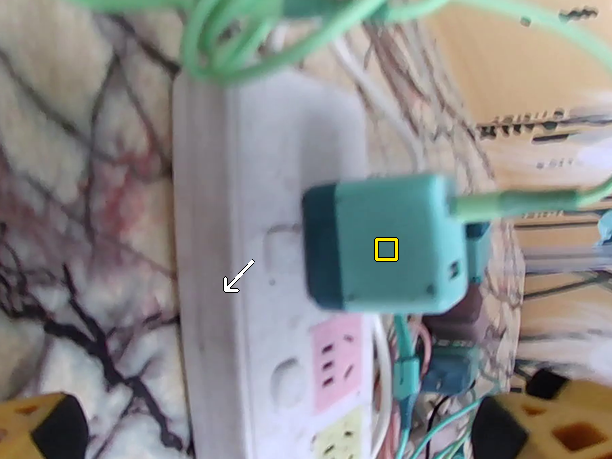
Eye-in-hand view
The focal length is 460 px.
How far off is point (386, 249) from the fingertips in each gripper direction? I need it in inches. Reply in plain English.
I'd say 1.4 in right, 0.6 in up and 1.7 in forward.
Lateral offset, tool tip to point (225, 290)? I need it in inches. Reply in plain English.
From here, 0.3 in left.
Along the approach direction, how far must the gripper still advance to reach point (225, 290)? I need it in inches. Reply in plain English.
Close to 1.5 in.
